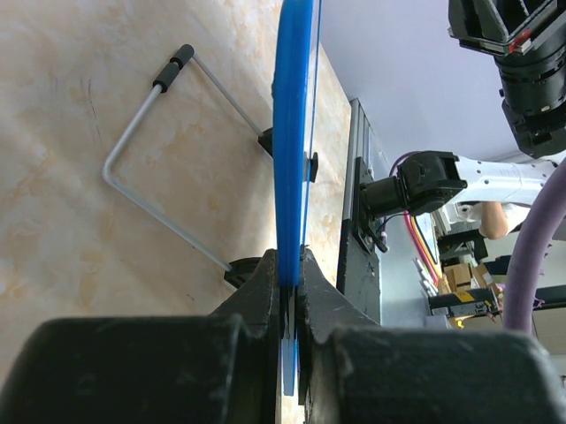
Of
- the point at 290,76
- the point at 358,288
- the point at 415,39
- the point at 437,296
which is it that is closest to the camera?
the point at 290,76

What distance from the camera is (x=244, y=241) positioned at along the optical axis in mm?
285

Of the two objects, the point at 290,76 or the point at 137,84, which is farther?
the point at 137,84

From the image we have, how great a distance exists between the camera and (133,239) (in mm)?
195

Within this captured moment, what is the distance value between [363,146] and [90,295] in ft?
2.041

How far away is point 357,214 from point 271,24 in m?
0.292

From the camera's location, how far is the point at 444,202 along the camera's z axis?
0.506 meters

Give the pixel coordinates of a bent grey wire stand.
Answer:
(133, 195)

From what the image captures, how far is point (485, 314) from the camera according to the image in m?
0.827

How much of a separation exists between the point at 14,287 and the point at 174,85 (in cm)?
17.6

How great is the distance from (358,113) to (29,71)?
67.0 cm

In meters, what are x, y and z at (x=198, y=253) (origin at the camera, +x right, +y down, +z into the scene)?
(-0.061, 0.028, 0.236)

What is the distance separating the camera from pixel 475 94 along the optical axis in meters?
0.738

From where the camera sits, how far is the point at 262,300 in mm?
89

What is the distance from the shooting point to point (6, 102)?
0.513ft

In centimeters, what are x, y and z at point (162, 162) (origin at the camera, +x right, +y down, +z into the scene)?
(-8.3, -3.3, 22.9)

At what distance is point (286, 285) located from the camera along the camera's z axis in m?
0.100

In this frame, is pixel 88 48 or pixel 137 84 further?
pixel 137 84
